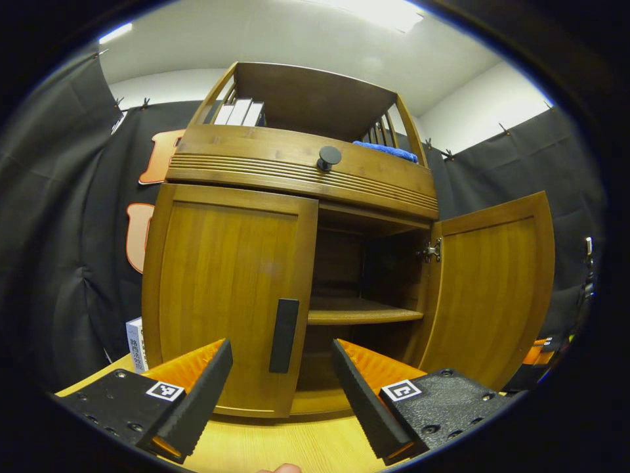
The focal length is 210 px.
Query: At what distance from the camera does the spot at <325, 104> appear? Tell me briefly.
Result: The camera is 0.656 m from the spot at <325, 104>.
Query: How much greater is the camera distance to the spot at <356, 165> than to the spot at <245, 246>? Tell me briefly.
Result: Just about 0.077 m.
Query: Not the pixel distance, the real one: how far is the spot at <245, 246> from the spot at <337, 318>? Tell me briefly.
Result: roughly 0.207 m
